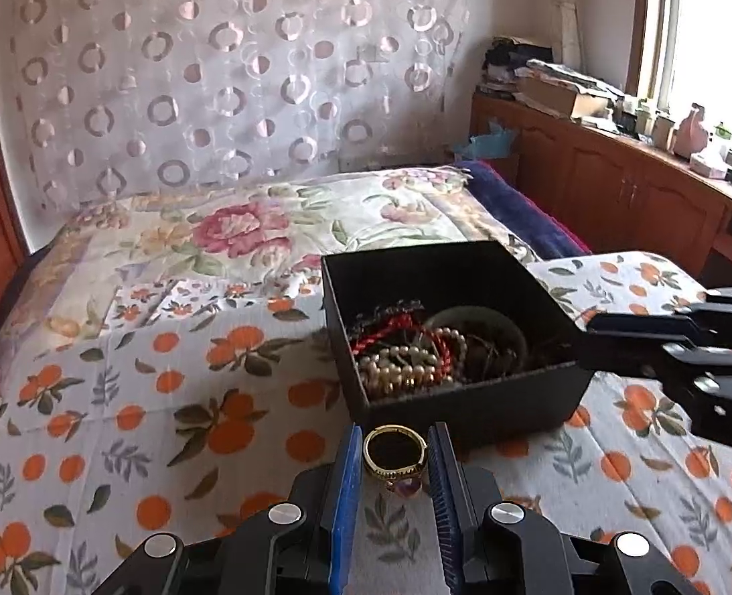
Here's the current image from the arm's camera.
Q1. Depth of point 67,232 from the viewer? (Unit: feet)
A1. 3.3 ft

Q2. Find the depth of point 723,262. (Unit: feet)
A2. 3.3 ft

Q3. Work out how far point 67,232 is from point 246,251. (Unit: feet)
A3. 2.1 ft

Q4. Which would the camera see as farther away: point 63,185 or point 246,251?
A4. point 63,185

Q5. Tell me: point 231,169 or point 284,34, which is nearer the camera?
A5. point 284,34

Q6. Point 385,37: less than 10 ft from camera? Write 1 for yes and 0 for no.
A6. 1

